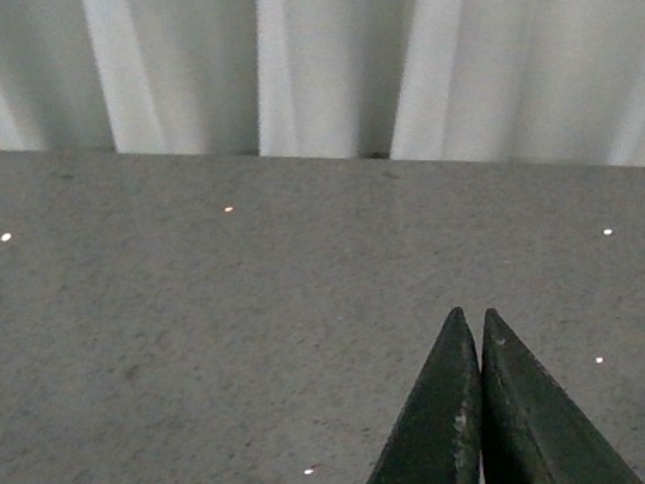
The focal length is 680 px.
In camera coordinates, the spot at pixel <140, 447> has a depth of 39.2 centimetres.
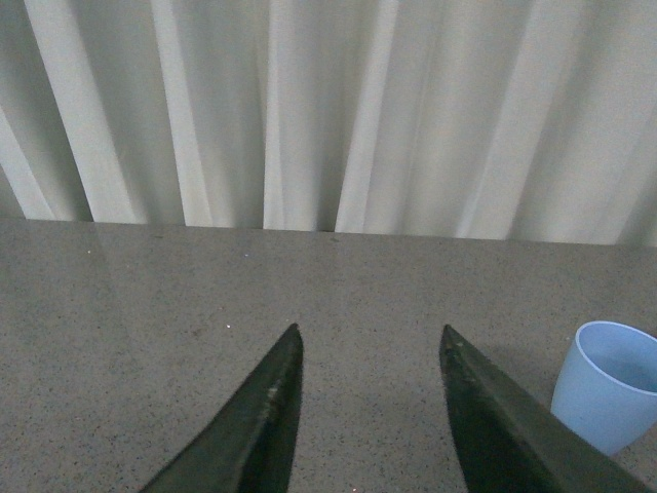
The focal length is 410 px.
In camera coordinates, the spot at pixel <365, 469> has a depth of 33.9 centimetres.
